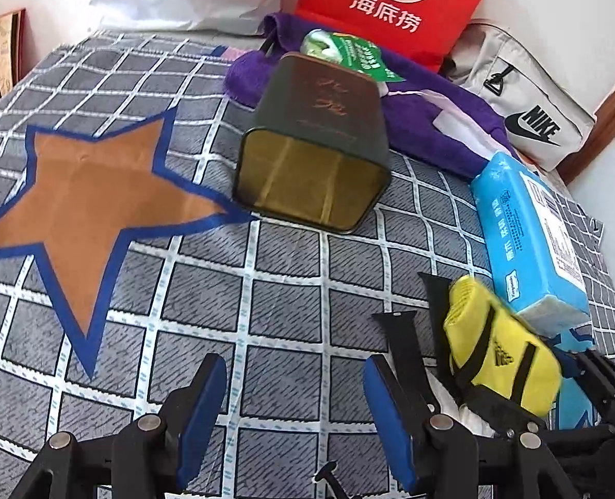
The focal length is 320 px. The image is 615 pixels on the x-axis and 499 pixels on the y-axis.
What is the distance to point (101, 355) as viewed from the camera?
0.12 meters

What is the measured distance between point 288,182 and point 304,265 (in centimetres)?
4.8

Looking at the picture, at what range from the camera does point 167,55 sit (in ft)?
0.88

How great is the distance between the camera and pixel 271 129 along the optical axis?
0.14 metres

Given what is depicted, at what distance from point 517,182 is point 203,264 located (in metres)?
0.26

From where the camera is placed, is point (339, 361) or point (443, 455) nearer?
point (443, 455)

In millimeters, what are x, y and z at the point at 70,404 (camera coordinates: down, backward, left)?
(66, -100, 106)

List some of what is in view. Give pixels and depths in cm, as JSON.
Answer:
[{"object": "green packet", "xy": [346, 51], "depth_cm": 26.5}, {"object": "purple towel", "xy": [429, 129], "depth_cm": 26.0}, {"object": "pouch", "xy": [501, 361], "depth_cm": 17.0}, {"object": "dark green tin", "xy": [320, 129], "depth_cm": 15.4}, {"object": "checked bedspread", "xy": [289, 294], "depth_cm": 16.8}, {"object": "Nike bag", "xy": [527, 113], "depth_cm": 39.6}]

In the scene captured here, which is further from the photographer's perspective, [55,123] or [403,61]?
[403,61]

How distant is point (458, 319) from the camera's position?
172mm

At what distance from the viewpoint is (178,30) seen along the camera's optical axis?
30.0 centimetres

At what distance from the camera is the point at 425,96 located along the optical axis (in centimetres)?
31.0

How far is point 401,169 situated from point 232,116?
14.8cm

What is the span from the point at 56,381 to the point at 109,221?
92 mm

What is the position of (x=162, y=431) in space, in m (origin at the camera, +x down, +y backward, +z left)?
(0.045, -0.064, 0.037)

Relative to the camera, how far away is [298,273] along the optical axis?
177 mm

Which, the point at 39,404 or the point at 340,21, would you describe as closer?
the point at 39,404

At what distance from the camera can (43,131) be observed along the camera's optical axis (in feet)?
0.55
